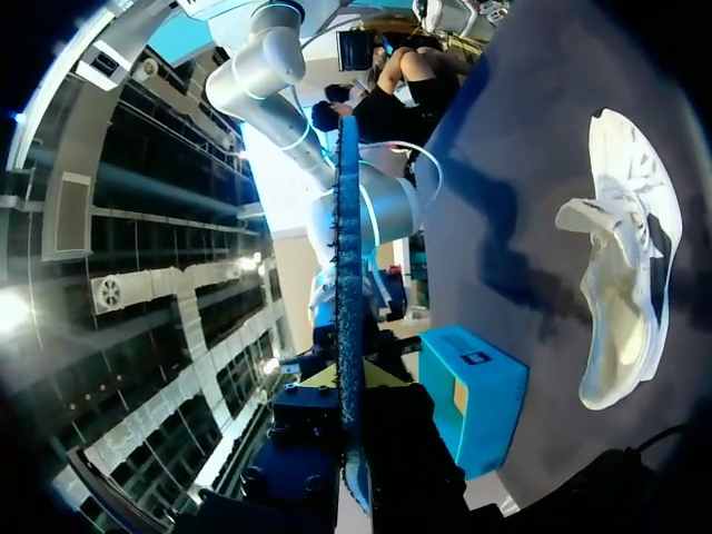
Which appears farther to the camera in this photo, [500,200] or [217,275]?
[217,275]

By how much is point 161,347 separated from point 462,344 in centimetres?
474.9

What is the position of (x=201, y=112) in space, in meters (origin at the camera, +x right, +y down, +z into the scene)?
(-3.819, -4.016, 3.959)

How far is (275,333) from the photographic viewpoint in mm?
6832

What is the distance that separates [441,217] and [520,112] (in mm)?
503

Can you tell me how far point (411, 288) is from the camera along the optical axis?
182.7 cm

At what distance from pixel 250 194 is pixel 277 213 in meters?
5.10

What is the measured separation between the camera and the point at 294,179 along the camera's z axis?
1.77 m

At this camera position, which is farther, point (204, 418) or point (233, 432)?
point (233, 432)

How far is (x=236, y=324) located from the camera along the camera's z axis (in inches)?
210.01

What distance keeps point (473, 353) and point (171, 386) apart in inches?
194.90

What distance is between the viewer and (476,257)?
1.777 ft

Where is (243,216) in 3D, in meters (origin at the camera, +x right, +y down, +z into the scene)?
(-3.038, -1.542, 5.836)

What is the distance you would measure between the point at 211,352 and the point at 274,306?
2634 millimetres

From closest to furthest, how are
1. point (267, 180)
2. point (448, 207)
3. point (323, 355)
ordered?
point (323, 355), point (448, 207), point (267, 180)

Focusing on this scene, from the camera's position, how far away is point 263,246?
21.296ft

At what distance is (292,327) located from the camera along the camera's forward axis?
2.58 m

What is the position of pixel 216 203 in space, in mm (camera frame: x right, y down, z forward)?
(-3357, -1699, 4876)

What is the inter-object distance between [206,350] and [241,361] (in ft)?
4.16

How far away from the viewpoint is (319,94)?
6.374 ft

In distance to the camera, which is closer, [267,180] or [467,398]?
[467,398]

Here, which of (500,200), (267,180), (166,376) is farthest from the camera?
(166,376)

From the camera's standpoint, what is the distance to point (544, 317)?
11.64 inches
